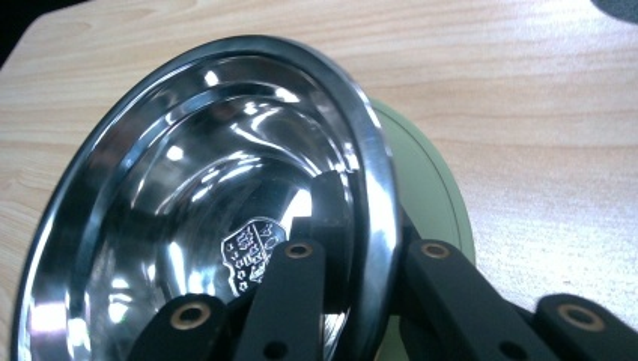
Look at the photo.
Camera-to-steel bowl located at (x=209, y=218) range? 138 millimetres
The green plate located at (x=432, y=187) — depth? 117 millimetres
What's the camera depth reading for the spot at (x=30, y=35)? 375 millimetres
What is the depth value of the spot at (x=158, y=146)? 147 millimetres
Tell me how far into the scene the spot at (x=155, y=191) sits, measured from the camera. 149 millimetres
